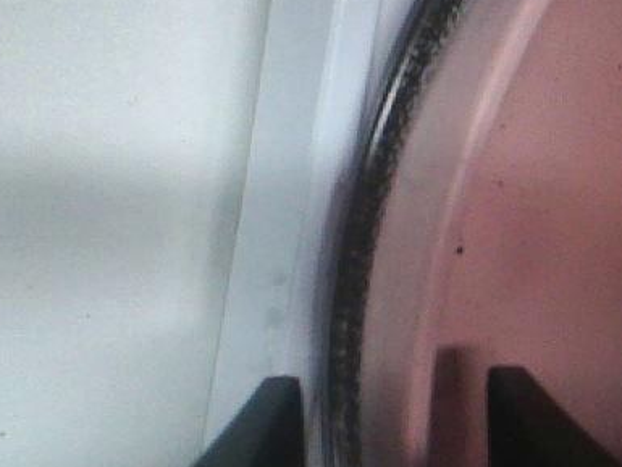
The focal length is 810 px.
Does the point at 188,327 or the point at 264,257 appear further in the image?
the point at 188,327

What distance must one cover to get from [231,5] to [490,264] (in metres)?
0.078

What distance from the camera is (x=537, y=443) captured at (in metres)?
0.092

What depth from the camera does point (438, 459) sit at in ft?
0.528

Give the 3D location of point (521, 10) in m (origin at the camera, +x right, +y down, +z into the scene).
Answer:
(0.029, -0.031, 0.111)

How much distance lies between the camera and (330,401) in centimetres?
14.5

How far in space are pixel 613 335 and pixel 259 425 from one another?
114mm

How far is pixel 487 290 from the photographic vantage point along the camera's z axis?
169 millimetres

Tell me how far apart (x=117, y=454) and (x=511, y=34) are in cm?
12.7

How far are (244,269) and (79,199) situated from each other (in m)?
0.036

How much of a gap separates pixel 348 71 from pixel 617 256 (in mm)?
85

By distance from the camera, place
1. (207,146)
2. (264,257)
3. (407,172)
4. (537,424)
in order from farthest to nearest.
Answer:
(207,146), (264,257), (407,172), (537,424)

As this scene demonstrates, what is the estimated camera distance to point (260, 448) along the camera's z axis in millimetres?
95

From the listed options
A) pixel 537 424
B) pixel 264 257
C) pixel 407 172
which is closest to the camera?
pixel 537 424

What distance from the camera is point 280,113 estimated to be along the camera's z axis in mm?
155

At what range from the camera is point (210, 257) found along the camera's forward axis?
0.600ft

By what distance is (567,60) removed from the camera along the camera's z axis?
16.9 centimetres

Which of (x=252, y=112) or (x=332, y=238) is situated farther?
(x=252, y=112)

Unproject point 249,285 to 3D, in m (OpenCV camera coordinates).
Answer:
(-0.012, 0.010, 0.160)

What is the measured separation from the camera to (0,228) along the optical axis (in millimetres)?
164

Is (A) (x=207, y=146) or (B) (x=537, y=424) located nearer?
(B) (x=537, y=424)

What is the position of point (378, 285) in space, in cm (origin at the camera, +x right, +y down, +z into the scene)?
(1.1, 0.8, 13.0)

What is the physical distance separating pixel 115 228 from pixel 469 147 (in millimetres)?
88
